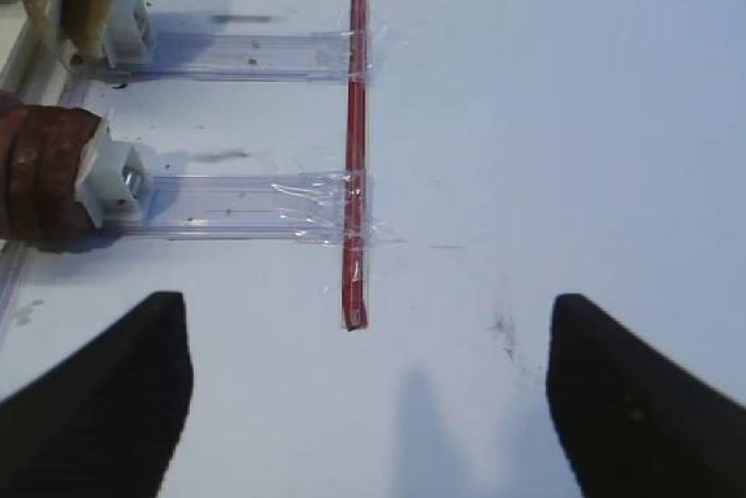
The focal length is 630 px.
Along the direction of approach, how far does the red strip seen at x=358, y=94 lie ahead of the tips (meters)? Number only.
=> 0.268
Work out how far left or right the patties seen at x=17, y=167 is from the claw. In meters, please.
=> left by 0.150
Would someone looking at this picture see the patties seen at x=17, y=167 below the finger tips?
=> no
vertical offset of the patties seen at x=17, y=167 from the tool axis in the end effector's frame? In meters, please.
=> down by 0.027
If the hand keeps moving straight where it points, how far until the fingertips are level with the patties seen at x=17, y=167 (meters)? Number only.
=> 0.157
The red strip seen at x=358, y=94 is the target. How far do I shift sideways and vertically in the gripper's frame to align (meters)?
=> left by 0.005, down by 0.025
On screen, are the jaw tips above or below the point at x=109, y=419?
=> above
